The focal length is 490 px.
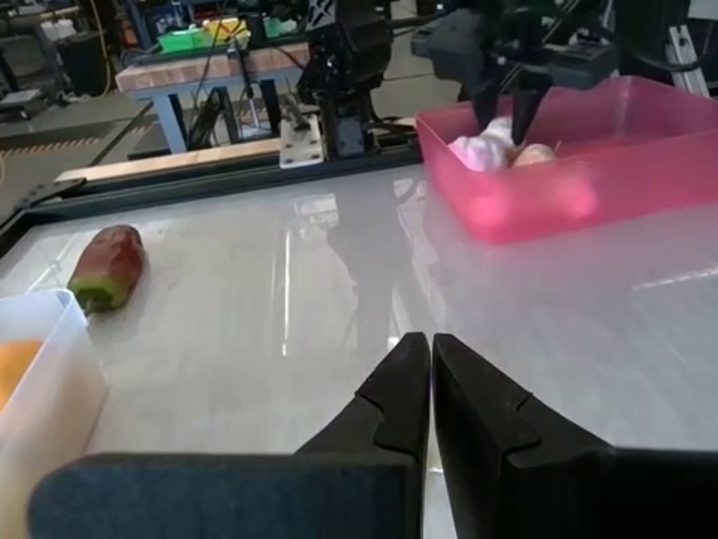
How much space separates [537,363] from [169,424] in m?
0.214

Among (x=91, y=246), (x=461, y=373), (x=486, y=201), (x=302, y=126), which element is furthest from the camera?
(x=302, y=126)

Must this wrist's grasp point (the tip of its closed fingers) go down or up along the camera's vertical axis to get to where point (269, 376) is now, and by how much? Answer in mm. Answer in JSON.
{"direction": "down", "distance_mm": 45}

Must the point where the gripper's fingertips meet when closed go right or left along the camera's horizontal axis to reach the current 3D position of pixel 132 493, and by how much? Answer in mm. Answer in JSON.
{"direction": "left", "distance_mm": 34}

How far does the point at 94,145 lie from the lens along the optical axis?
362.9cm

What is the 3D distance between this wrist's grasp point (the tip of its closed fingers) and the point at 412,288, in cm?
24.7

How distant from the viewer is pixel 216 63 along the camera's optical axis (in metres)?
1.447

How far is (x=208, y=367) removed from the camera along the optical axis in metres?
0.315

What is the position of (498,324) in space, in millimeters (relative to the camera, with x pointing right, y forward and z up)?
(91, 310, -35)

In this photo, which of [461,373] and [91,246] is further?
[91,246]

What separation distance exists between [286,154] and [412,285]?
0.945 ft

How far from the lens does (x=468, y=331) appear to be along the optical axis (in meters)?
0.307

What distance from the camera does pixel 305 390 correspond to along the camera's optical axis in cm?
28.7

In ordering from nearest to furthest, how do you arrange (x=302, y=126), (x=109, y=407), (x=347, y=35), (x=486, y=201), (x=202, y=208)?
(x=109, y=407), (x=486, y=201), (x=347, y=35), (x=202, y=208), (x=302, y=126)

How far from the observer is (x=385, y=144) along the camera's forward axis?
578 mm

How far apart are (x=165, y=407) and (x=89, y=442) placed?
42mm

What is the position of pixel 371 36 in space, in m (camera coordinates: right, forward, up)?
(0.014, 0.483, 0.232)

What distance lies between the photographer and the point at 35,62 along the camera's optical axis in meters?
4.876

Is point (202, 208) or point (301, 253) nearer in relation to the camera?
point (301, 253)

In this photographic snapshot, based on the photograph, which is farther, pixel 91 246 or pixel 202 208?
pixel 202 208

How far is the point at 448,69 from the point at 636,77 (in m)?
0.253

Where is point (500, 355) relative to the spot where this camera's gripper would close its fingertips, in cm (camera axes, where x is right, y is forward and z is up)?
(6.8, 17.8, -3.2)

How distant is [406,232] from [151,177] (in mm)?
332

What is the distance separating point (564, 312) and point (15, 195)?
358.3 cm

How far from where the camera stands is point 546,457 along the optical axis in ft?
0.179

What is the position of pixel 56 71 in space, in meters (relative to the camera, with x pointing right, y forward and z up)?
(-2.861, 4.759, 1.880)

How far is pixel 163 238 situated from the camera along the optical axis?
47.9cm
